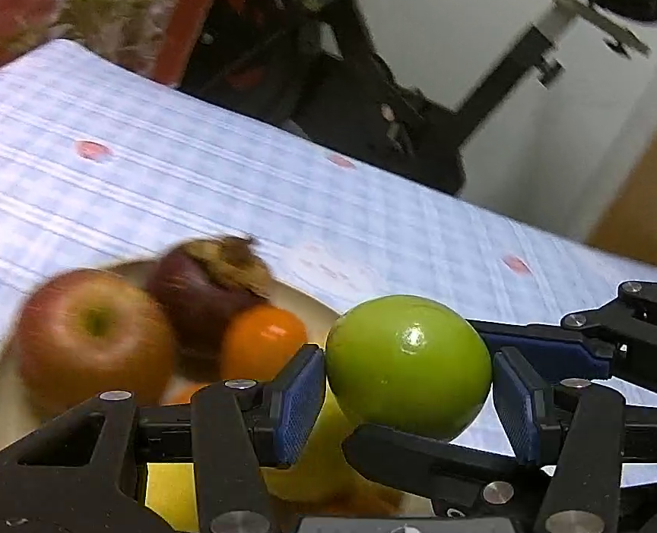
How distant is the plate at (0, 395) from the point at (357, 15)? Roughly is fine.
1061 mm.
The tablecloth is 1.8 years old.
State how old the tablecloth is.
The tablecloth is 1.8 years old.
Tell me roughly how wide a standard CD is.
A standard CD is about 12 centimetres across.
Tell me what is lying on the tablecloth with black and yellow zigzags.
The tablecloth is actually checked in pale blue and white.
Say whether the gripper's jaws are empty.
No, the jaws are holding a round green fruit.
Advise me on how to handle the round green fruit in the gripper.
Hold it gently but securely, so it doesn't bruise or slip out.
